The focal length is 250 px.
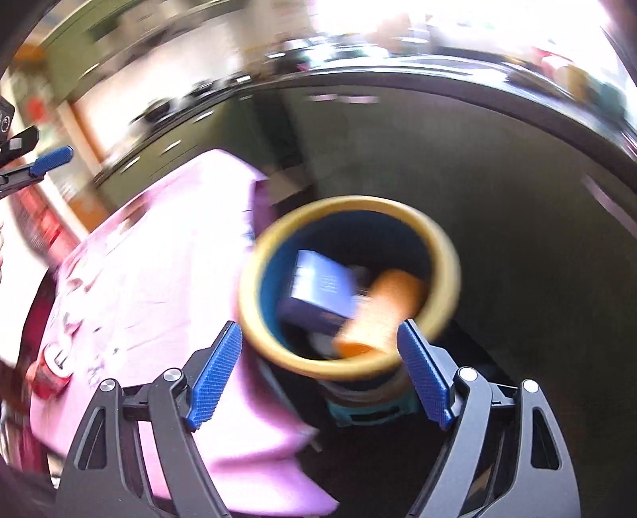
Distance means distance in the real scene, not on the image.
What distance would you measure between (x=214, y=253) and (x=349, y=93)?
0.54m

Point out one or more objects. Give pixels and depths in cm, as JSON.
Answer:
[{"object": "orange tube", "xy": [381, 314], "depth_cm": 24.3}, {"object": "bin", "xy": [448, 255], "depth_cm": 22.2}]

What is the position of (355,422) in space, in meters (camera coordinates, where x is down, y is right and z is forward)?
(0.460, 0.112, 0.592)

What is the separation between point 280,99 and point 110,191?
4.822 feet

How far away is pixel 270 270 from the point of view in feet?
1.02

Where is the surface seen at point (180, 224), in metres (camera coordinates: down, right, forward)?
(-0.057, -0.202, 0.322)

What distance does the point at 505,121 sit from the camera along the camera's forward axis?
240mm

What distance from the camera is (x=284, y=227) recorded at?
322mm

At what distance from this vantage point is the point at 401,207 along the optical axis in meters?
0.28

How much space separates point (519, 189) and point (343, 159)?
0.61 m

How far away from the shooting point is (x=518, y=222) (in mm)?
320

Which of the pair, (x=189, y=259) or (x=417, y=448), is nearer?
(x=189, y=259)

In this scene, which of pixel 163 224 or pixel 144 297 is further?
pixel 163 224

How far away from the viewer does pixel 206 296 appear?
0.717 feet

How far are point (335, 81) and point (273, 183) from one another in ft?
4.08

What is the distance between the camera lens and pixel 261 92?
1.02 m

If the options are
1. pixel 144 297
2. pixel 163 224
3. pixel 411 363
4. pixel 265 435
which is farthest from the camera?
pixel 163 224

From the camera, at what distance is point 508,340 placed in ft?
1.56
